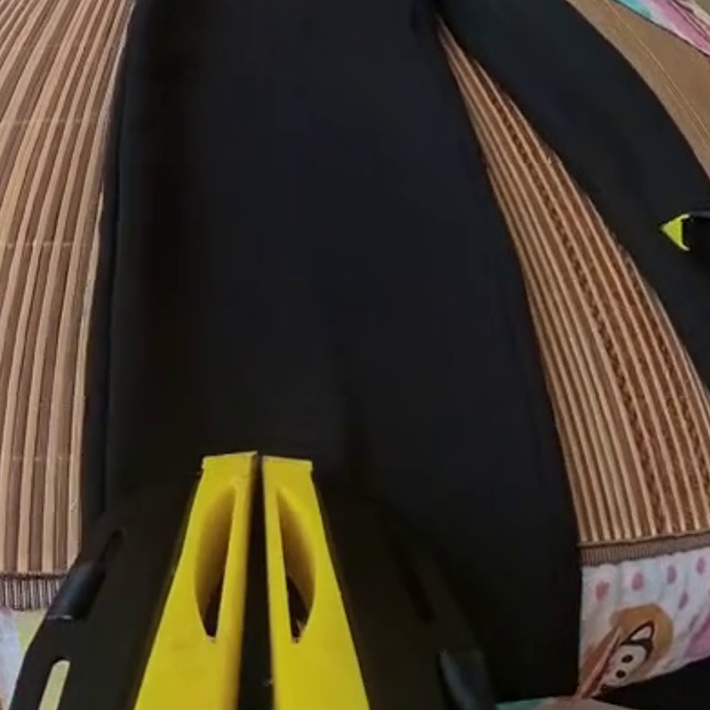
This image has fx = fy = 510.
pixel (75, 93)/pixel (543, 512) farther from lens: Pixel (75, 93)
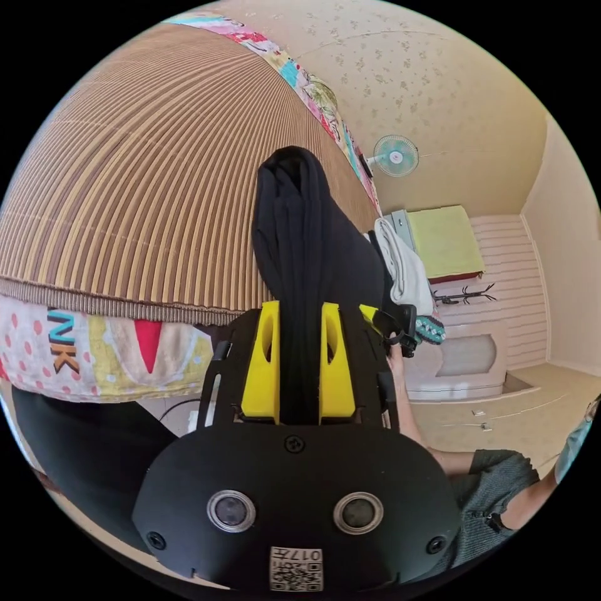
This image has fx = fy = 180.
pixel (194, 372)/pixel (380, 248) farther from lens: Pixel (380, 248)
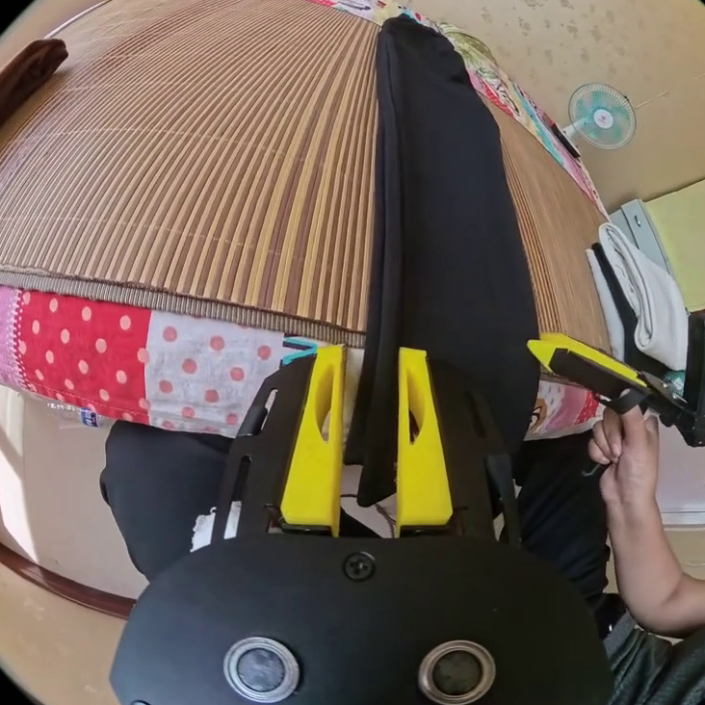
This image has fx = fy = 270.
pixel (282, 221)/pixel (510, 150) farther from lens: Pixel (510, 150)
